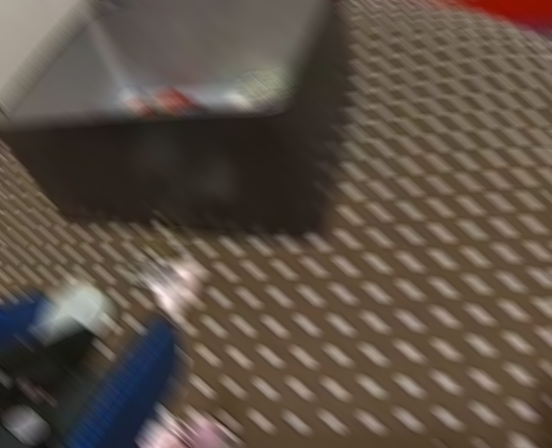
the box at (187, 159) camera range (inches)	6.9
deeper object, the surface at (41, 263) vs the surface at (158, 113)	surface at (41, 263)
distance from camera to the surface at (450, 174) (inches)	7.8
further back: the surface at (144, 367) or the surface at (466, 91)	surface at (466, 91)
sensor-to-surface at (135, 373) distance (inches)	3.8
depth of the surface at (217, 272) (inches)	7.9
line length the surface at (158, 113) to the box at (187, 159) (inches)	0.9
